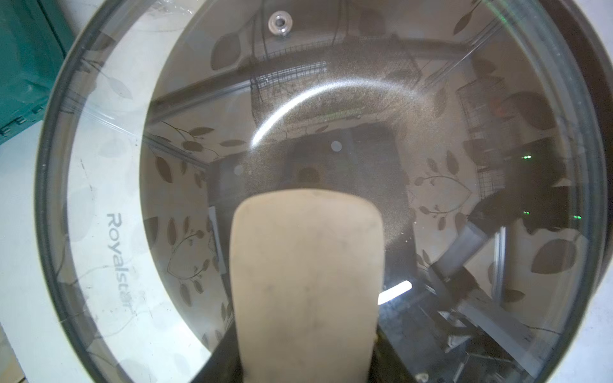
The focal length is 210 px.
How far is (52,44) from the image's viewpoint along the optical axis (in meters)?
0.19

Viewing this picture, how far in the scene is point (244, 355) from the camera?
7.2cm

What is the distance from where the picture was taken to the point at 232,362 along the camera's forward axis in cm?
7.3

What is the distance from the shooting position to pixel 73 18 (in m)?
0.22
